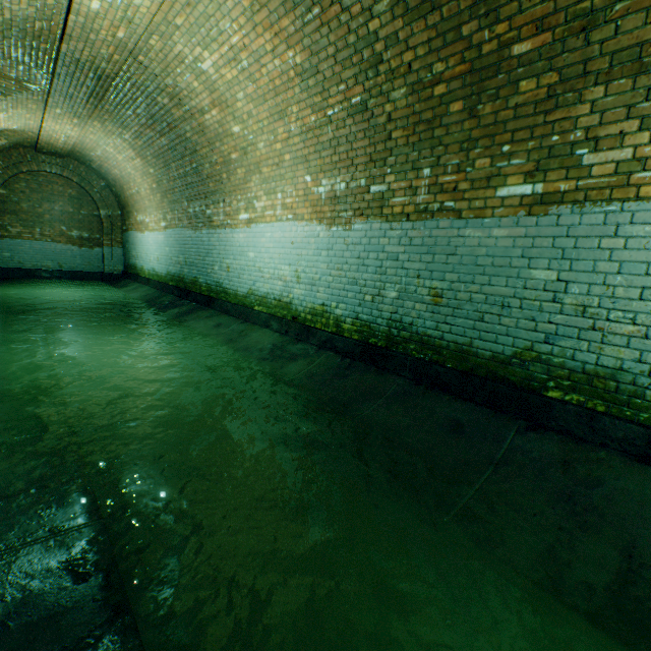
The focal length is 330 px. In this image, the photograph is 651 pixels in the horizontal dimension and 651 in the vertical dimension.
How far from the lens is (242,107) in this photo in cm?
532

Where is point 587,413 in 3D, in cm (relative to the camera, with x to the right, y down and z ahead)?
(212, 71, 263)

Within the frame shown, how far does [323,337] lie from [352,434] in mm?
2031

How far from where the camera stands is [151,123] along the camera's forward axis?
7383mm

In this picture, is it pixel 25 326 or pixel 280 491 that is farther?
pixel 25 326

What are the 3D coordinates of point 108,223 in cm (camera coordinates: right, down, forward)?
(-909, -428, 1362)

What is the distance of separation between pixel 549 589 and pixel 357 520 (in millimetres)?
1082

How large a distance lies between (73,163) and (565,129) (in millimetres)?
15763

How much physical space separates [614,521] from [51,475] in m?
3.69

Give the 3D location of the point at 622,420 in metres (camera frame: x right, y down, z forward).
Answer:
(2.28, 0.73, 2.50)

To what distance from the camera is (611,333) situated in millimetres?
2574

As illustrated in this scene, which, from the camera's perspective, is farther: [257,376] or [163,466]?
[257,376]

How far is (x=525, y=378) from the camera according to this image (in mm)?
3043

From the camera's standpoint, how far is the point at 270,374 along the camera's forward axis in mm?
4414

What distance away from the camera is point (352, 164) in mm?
4320

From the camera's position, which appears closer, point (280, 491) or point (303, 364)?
point (280, 491)

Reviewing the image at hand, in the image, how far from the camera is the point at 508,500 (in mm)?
2291

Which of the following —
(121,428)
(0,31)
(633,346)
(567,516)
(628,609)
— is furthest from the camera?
(0,31)

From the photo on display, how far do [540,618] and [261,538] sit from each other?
1536 mm

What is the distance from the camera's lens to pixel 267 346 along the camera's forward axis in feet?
17.5

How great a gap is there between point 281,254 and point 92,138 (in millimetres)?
8508

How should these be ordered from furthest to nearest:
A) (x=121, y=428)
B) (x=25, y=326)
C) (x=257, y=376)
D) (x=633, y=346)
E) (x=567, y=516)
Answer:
(x=25, y=326), (x=257, y=376), (x=121, y=428), (x=633, y=346), (x=567, y=516)

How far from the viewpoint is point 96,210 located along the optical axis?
1349cm
